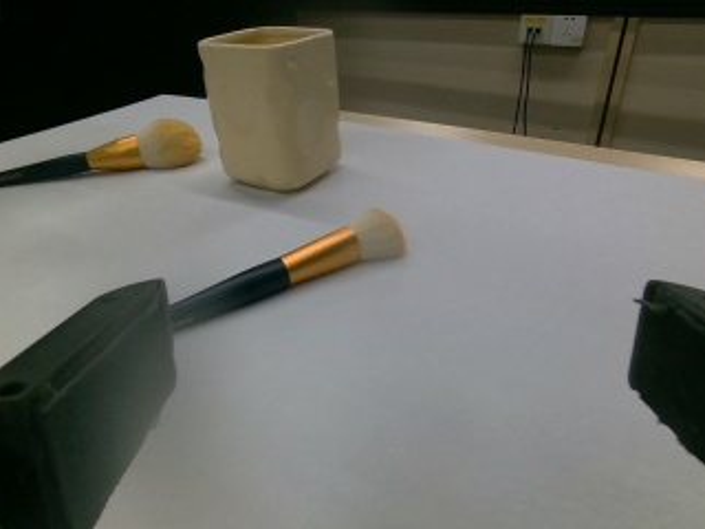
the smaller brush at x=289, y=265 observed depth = 10 inches
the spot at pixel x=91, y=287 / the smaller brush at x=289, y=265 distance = 5 inches
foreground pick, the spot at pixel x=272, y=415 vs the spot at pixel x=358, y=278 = The spot at pixel x=272, y=415
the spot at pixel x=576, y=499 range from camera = 6 inches
